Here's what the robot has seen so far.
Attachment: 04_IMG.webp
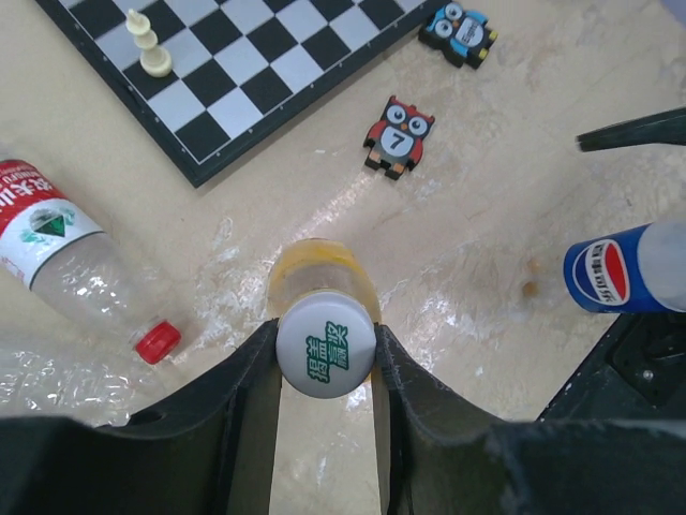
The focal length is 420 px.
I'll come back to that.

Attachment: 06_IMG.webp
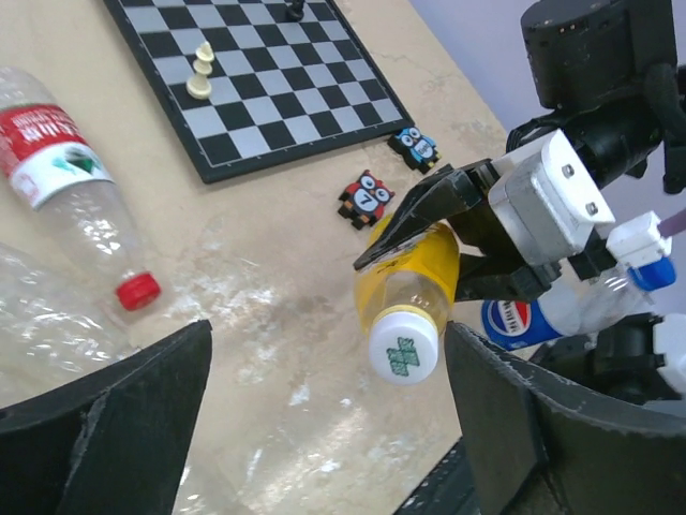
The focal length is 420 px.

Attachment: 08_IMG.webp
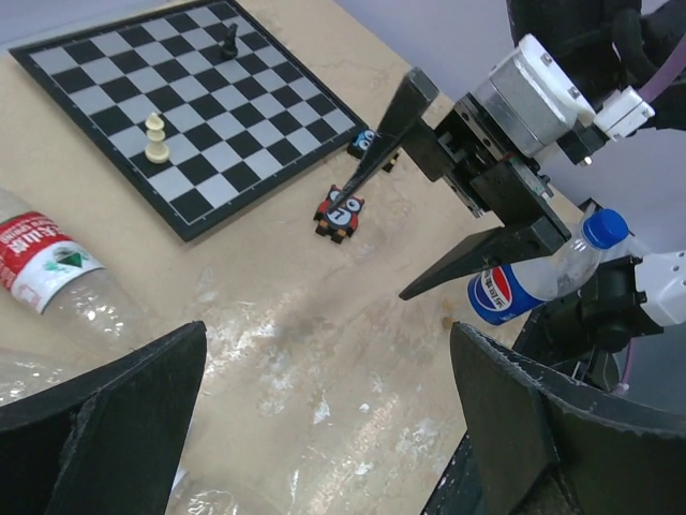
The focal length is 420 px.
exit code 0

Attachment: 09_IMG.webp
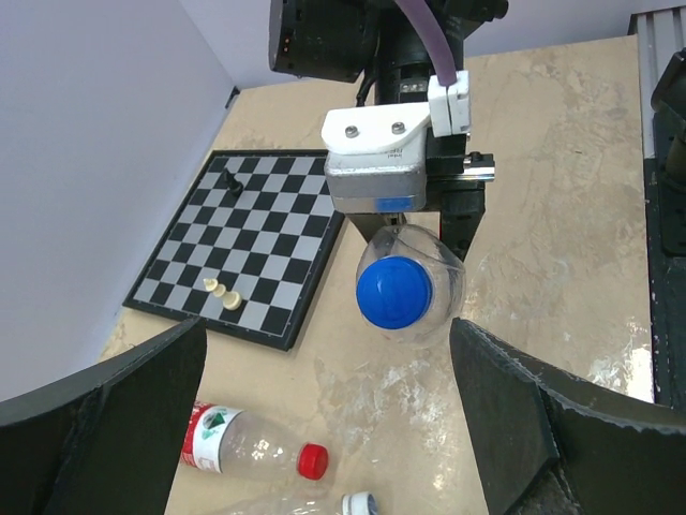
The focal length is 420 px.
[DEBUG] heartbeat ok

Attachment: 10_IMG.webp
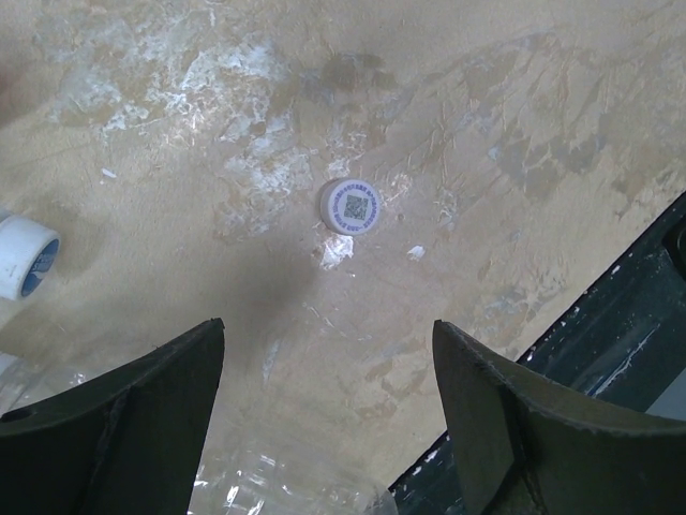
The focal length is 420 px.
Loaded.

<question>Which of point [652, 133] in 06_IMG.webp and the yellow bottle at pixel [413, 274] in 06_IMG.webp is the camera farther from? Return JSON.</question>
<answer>{"result": "point [652, 133] in 06_IMG.webp"}</answer>
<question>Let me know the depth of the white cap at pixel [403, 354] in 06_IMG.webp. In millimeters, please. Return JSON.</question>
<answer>{"result_mm": 175}</answer>
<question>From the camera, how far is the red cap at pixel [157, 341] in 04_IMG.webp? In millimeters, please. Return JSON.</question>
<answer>{"result_mm": 313}</answer>
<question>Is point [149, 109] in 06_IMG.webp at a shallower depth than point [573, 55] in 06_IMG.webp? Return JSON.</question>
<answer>{"result": false}</answer>
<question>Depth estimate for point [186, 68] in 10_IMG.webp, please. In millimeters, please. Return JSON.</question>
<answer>{"result_mm": 192}</answer>
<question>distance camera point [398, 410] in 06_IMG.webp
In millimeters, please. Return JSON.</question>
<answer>{"result_mm": 432}</answer>
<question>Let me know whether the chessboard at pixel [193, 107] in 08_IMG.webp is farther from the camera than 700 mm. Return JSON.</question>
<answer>{"result": false}</answer>
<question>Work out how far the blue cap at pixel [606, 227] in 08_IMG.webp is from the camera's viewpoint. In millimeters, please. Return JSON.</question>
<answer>{"result_mm": 334}</answer>
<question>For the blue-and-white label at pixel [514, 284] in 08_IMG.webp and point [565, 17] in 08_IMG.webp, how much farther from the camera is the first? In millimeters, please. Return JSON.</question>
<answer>{"result_mm": 165}</answer>
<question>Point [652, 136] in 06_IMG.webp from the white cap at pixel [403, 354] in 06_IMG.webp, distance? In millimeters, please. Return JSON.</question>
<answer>{"result_mm": 207}</answer>
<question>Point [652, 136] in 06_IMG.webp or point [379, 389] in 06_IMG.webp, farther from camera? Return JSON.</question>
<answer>{"result": "point [379, 389] in 06_IMG.webp"}</answer>
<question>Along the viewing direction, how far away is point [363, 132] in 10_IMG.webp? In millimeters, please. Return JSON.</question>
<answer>{"result_mm": 223}</answer>
